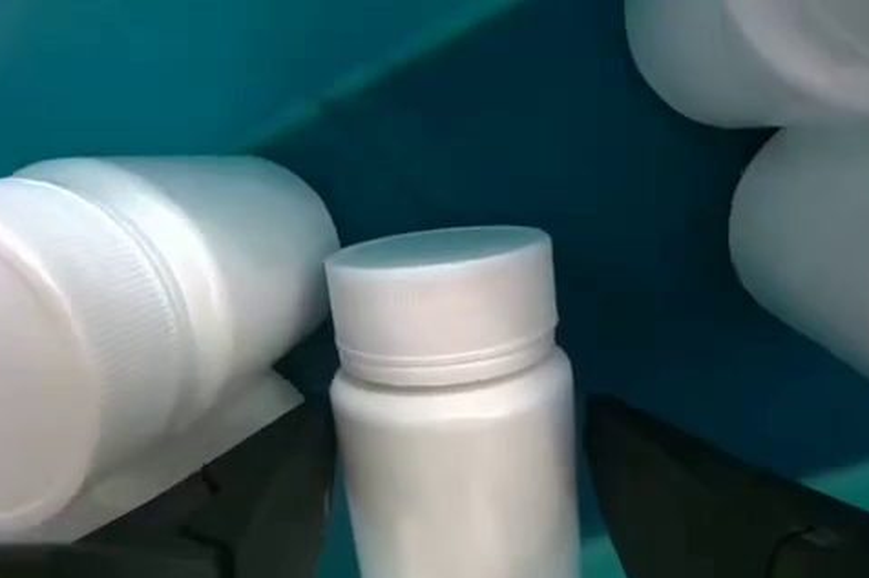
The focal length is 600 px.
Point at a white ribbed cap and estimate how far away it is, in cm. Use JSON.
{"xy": [440, 292], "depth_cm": 8.1}
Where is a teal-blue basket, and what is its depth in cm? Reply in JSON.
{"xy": [460, 112], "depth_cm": 10.6}
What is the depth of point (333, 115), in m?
0.11
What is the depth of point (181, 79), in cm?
11.3
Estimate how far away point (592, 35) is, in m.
0.10
